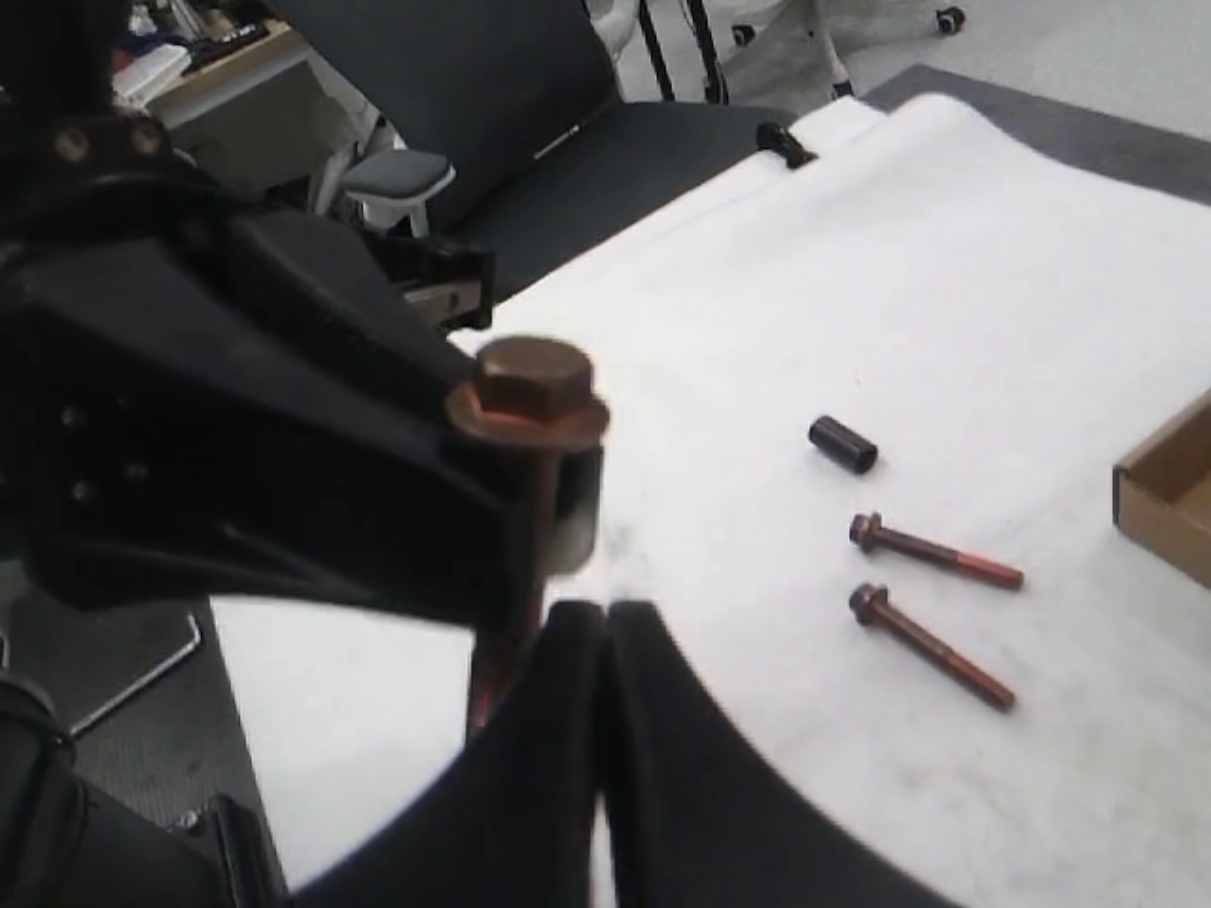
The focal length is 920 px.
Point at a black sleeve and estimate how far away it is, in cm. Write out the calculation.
Position in the image: (846, 445)
Endpoints: (811, 424), (874, 466)
Size in the image = √((874 - 811)² + (466 - 424)²) = 76 px
True size ≈ 3.8 cm
Distance from the camera = focal length × true size / size in the image = 920 × 3.8 / 76 = 46.0 cm
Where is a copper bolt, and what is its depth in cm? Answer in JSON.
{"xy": [534, 405], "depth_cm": 10.6}
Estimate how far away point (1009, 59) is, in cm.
219.0
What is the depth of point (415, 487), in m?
0.11
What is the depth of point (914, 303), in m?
0.55
